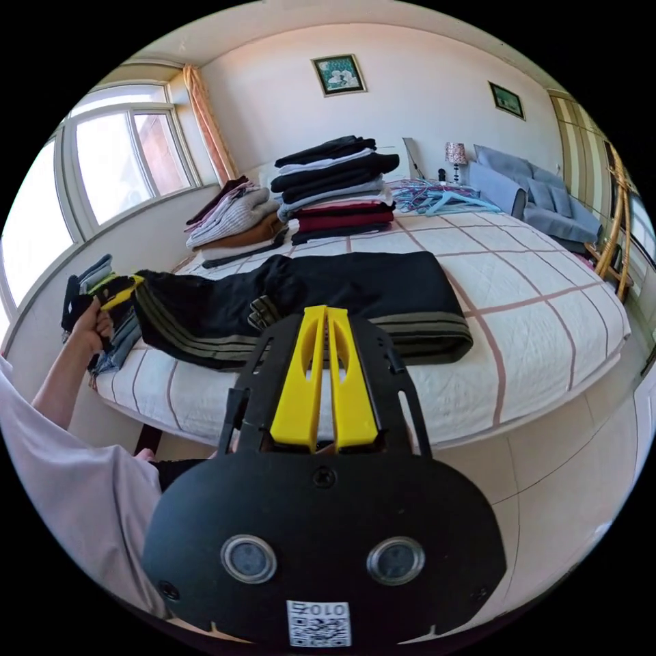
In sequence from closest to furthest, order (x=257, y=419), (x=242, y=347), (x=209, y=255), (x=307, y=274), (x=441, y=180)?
(x=257, y=419), (x=242, y=347), (x=307, y=274), (x=209, y=255), (x=441, y=180)

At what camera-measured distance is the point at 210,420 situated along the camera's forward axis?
26.8 centimetres

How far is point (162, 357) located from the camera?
34.9 cm

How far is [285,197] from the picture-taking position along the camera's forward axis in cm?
48.8

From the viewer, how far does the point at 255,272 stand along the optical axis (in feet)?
1.482

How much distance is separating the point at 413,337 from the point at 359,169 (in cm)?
47.7

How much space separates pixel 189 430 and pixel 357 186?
704mm

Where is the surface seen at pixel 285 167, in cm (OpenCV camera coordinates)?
(-12.6, -48.4, 41.7)

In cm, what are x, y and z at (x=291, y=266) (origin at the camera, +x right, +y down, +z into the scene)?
(-8.5, -15.7, 40.9)

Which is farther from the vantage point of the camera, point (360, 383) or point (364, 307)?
point (364, 307)

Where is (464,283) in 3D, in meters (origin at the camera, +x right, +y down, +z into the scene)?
(0.247, -0.095, 0.291)

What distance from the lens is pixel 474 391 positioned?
195 mm

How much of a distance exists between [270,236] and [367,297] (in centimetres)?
51.3

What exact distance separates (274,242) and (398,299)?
0.542m

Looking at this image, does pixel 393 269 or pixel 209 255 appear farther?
pixel 209 255

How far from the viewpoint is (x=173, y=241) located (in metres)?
1.027

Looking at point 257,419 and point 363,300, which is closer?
point 257,419

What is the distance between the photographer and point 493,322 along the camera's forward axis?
224mm

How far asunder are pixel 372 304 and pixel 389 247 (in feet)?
0.829

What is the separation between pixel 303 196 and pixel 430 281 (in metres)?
0.453

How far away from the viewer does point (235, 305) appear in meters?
0.365

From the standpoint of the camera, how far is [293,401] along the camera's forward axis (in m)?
0.070

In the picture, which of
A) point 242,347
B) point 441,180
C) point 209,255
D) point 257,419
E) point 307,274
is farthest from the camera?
point 441,180
